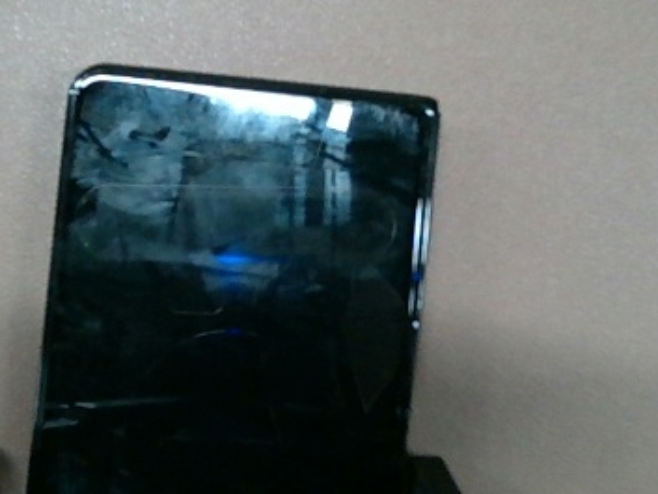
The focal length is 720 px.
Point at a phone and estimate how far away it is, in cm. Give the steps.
Position in the image: (241, 235)
Endpoints: (44, 357), (409, 396)
Apparent size = sqrt((409 - 44)^2 + (396 - 357)^2) = 367 px
Real size: about 6.9 cm
Distance from the camera = focal length * real size / apparent size = 720 * 6.9 / 367 = 13.5 cm
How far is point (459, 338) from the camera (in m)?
0.148
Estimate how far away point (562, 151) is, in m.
0.148
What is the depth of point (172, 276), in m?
0.135
